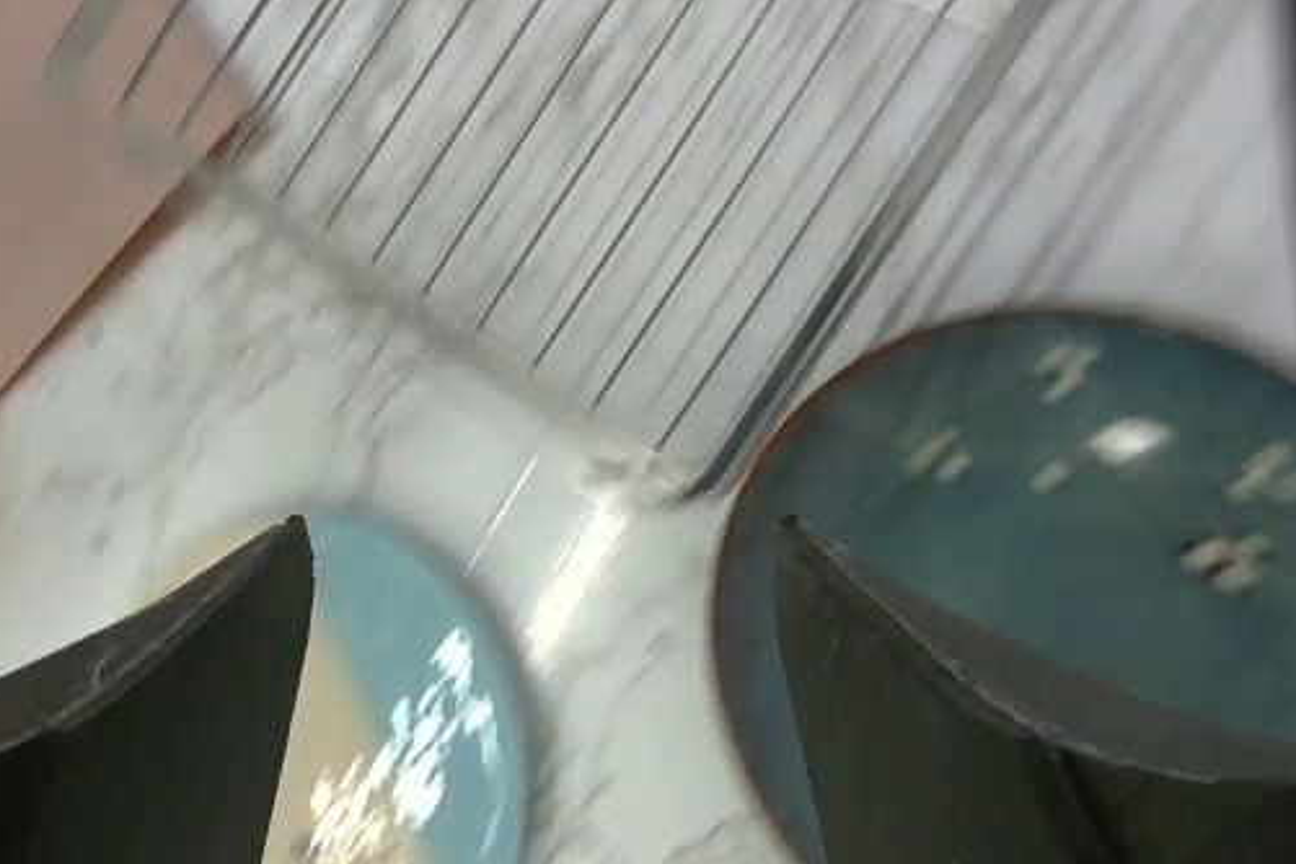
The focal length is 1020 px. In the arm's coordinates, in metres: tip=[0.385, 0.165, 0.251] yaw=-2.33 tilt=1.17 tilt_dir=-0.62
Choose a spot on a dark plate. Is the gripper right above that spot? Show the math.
Dark plate: pixel (1108, 490)
Where the gripper would land: (744, 641)
Offset right in the image: about 0.119 m
Offset up in the image: about 0.044 m
Image right, in the arm's axes = (cos(yaw), sin(yaw)) = (cos(-2.33), sin(-2.33)) = (-0.688, -0.725)
Image up, in the arm's axes = (-sin(yaw), cos(yaw)) = (0.725, -0.688)
Move = offset right * image right + offset up * image up = 0.119 * (-0.688, -0.725) + 0.044 * (0.725, -0.688) = (-0.050, -0.117) m
New position = tip + move = (0.385, 0.165) + (-0.050, -0.117) = (0.335, 0.048) m
Distance to move = sqrt((-0.050)^2 + (-0.117)^2) = 0.127 m
Lined up (within 0.02 m)? 0.127 >= 0.02, so no
